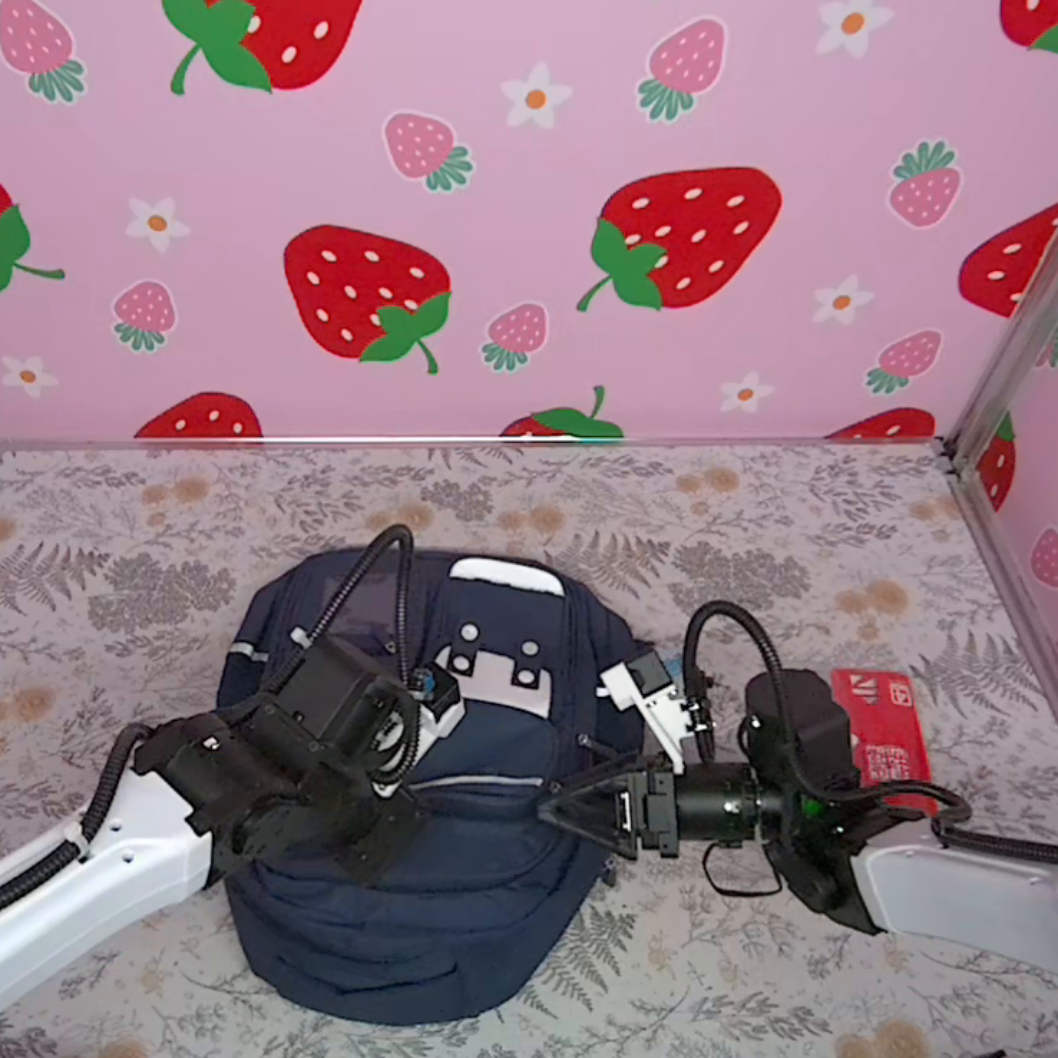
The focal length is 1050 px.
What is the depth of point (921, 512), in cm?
118.8
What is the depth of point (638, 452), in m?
1.249
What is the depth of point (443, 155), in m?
1.006
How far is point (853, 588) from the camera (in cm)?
111.6
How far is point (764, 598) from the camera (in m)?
1.109
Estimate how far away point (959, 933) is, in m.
0.593
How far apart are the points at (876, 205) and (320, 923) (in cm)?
86.5
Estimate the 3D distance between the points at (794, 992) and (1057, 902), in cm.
38.6
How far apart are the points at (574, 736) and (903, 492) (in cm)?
55.9
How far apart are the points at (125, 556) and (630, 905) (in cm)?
63.2
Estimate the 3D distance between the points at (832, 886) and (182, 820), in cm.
42.3
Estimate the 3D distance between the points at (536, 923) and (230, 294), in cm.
71.4
